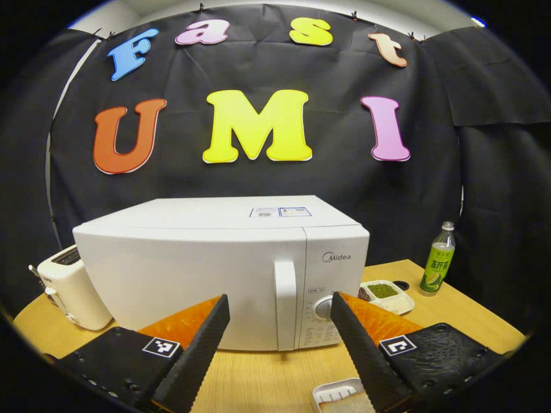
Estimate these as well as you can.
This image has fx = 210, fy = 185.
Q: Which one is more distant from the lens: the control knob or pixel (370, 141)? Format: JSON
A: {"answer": "pixel (370, 141)"}
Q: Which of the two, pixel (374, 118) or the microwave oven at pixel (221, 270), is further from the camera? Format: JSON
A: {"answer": "pixel (374, 118)"}
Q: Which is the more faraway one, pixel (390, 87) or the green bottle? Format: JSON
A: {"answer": "pixel (390, 87)"}
